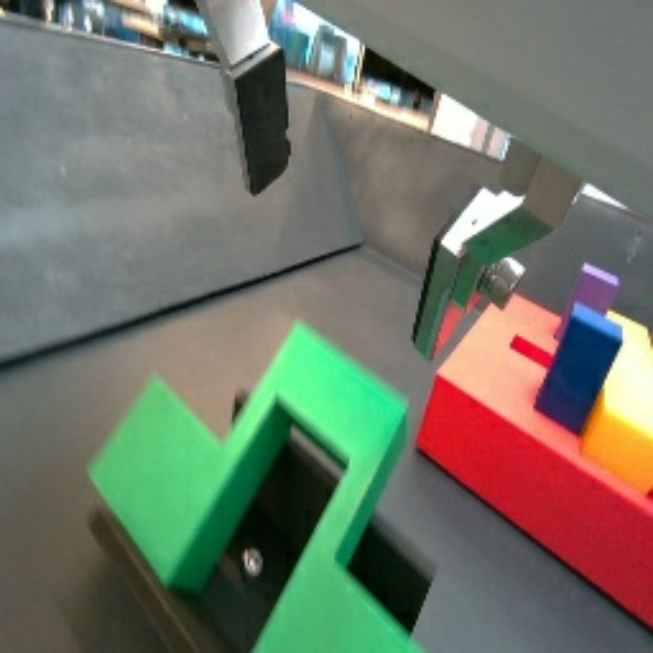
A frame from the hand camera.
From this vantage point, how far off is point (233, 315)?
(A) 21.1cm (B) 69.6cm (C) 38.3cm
(C) 38.3cm
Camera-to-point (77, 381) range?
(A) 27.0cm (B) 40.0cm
(A) 27.0cm
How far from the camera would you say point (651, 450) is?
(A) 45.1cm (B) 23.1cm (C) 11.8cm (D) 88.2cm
(B) 23.1cm
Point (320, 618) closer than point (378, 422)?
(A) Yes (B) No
(A) Yes
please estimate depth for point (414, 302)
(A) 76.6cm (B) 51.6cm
(B) 51.6cm
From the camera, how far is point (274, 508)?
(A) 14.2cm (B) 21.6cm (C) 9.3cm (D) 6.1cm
(B) 21.6cm
